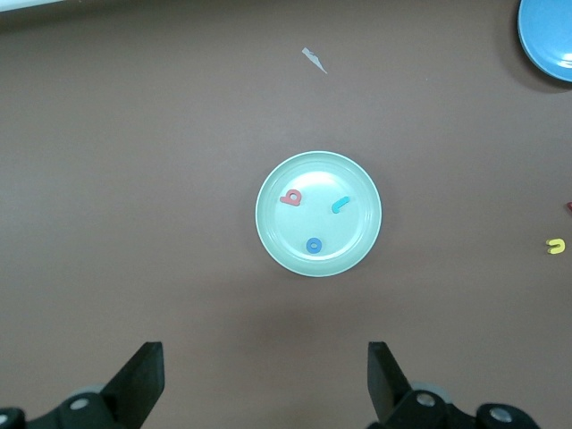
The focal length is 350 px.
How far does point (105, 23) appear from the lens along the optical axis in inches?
21.81

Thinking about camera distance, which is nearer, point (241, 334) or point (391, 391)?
point (391, 391)

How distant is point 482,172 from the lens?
21.99 inches

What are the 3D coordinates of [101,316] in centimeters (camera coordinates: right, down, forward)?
(-32.1, 16.9, 58.9)

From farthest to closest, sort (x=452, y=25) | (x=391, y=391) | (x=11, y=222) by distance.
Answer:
(x=11, y=222) → (x=452, y=25) → (x=391, y=391)

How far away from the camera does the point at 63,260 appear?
1.913 ft

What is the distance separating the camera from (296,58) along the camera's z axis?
552 millimetres

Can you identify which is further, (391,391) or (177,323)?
(177,323)

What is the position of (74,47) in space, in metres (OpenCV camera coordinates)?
(-0.348, -0.277, 0.558)

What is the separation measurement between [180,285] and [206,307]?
5.9 centimetres

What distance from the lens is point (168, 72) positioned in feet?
1.829

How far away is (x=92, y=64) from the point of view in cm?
55.9

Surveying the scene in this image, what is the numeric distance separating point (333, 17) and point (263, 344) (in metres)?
0.546

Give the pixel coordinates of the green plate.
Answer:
[357, 238]

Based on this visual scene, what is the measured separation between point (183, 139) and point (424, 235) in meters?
0.425

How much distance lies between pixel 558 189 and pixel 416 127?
0.253 metres

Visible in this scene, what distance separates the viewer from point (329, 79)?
0.553 m

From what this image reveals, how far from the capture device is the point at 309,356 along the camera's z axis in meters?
0.585
